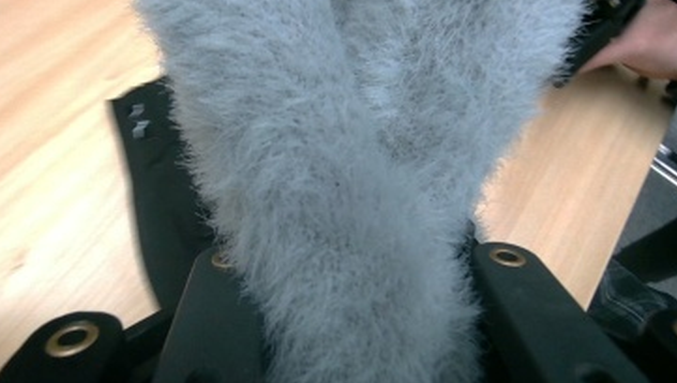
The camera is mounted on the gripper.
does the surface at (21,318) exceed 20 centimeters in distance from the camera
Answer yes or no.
Yes.
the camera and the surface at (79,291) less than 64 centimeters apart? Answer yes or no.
Yes.
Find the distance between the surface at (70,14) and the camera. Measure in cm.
33.7 centimeters.
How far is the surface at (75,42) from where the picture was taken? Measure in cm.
32.8 centimeters.
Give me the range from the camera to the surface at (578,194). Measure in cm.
37.2 centimeters.
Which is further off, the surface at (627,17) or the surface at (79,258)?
The surface at (627,17).
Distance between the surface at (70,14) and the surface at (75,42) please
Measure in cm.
3.1 centimeters.
